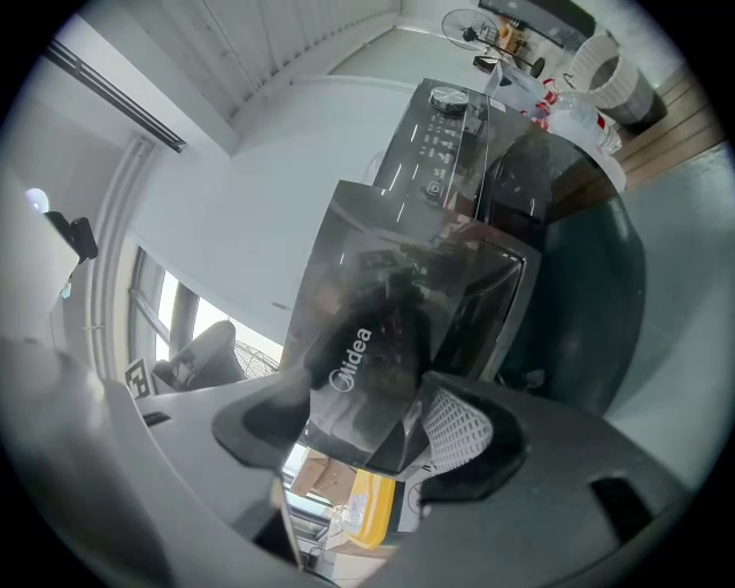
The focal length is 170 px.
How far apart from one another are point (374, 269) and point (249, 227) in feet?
4.22

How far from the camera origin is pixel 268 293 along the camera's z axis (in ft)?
3.27

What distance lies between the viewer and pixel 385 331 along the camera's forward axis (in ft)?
0.33

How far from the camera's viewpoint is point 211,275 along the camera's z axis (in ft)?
3.37

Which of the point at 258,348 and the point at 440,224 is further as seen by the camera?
the point at 258,348

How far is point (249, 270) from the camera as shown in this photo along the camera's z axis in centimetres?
100.8

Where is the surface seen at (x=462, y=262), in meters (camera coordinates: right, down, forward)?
(0.057, -0.017, 0.095)

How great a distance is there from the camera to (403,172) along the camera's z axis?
140 millimetres

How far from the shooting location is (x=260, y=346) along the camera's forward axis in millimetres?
1004

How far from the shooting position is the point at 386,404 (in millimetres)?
102

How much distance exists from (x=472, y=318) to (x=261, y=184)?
57.76 inches

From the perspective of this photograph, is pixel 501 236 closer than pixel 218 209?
Yes

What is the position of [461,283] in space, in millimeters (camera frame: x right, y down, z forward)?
(56, -4, 95)

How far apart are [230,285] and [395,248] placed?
132.2 cm

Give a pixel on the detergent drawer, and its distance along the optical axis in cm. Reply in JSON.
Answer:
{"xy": [368, 345], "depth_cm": 10.2}

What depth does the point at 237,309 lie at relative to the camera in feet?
3.30

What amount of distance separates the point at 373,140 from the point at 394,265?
1.37 meters

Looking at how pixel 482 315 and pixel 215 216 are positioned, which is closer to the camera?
pixel 482 315
